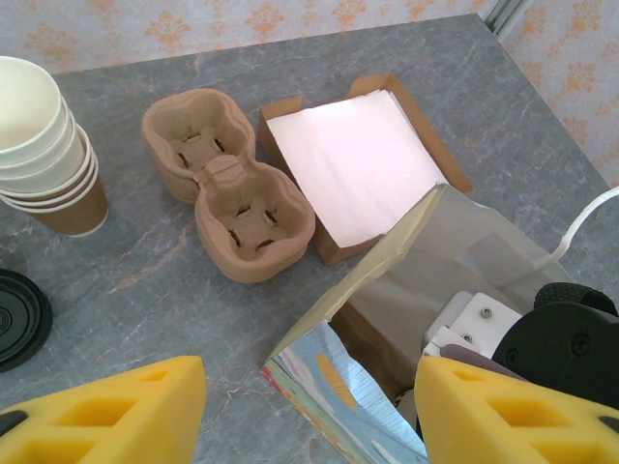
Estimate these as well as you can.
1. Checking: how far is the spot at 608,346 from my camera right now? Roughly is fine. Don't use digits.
Ninety-one millimetres.
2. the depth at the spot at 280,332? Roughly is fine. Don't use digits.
Four hundred twenty-three millimetres.
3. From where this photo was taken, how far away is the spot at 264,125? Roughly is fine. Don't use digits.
Four hundred seventy-five millimetres.
